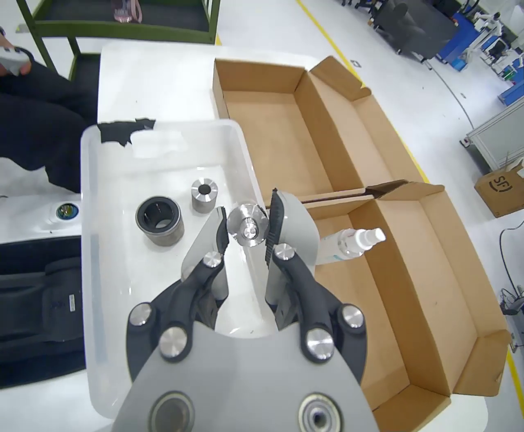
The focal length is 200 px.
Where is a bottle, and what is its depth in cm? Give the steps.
Location: (348, 243)
Opposite edges: (346, 229), (352, 258)
Apparent size = sqrt((352 - 346)**2 + (258 - 229)**2) = 30 px
Actual size ~ 3.8 cm
Distance = focal length * actual size / apparent size = 200 * 3.8 / 30 = 25.3 cm
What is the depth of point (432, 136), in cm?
178.7
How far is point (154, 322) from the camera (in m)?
0.067
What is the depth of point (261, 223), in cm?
11.8
